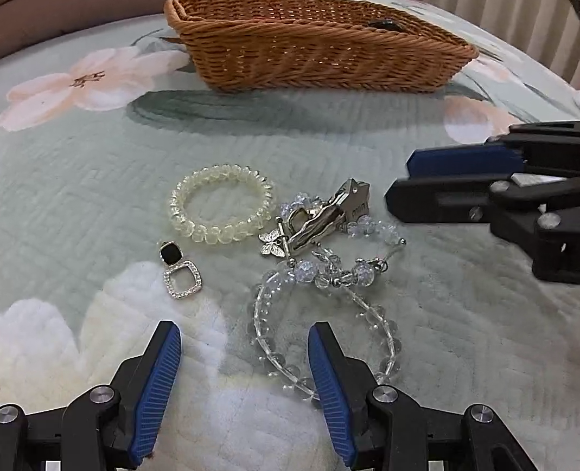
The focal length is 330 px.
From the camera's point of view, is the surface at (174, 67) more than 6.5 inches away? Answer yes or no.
Yes
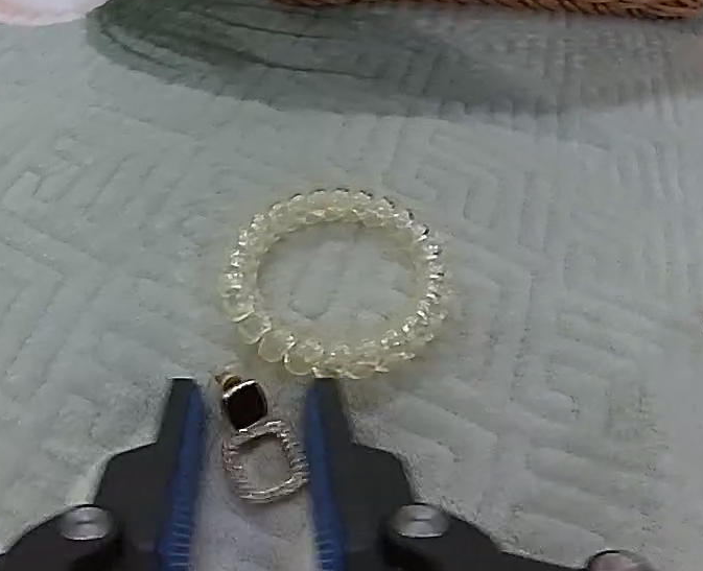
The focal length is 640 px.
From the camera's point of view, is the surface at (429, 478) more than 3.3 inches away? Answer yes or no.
Yes
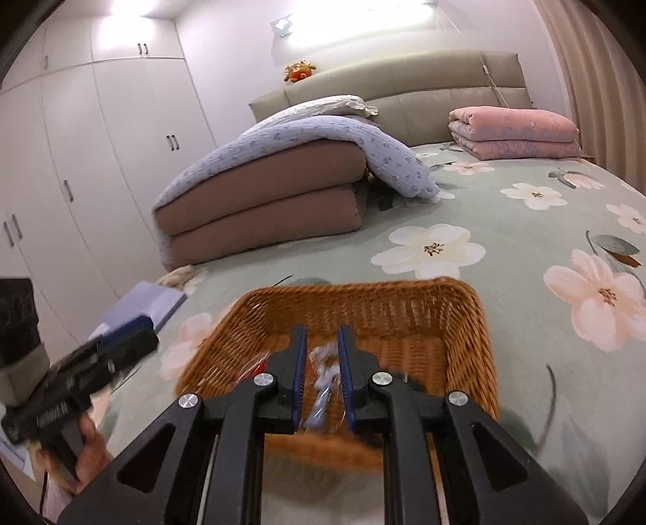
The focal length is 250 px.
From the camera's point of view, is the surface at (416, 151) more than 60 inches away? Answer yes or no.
No
